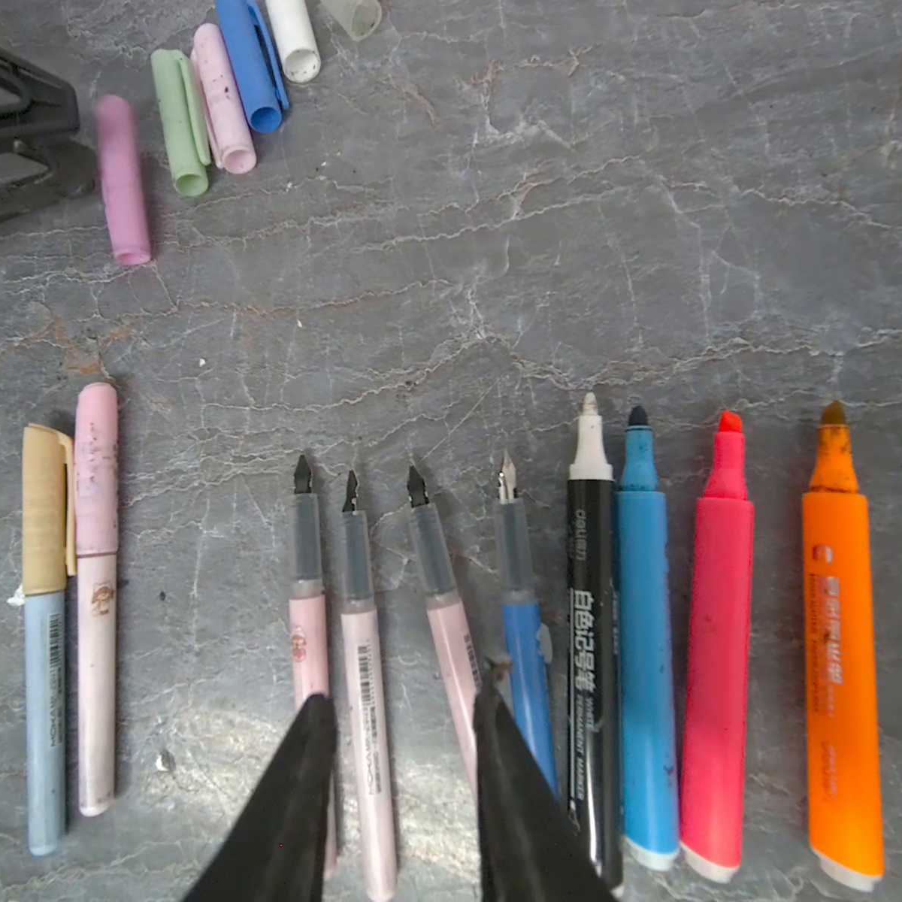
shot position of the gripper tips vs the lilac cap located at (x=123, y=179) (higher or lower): lower
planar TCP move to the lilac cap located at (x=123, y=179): left: 4.2 inches, up: 3.3 inches
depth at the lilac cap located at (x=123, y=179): 7.9 inches
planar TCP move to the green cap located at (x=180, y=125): left: 3.3 inches, up: 4.0 inches
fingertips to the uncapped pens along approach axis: 1.9 inches
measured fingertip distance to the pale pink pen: 2.7 inches
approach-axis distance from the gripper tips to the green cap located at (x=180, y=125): 6.5 inches
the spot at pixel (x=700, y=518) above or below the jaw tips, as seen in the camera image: above
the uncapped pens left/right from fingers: right: 2.8 inches
